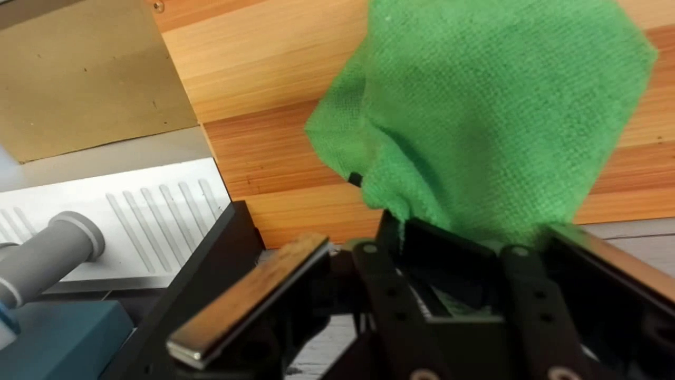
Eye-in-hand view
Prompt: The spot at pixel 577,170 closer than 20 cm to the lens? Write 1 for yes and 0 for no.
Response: 1

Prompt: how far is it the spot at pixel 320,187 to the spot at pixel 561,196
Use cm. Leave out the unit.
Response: 16.2

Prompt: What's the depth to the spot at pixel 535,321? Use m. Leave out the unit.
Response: 0.082

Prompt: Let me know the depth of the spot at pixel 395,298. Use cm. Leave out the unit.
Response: 9.1

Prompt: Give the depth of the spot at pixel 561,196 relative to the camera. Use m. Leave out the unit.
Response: 0.130

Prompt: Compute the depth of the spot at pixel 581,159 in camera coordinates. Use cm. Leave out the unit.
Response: 12.9

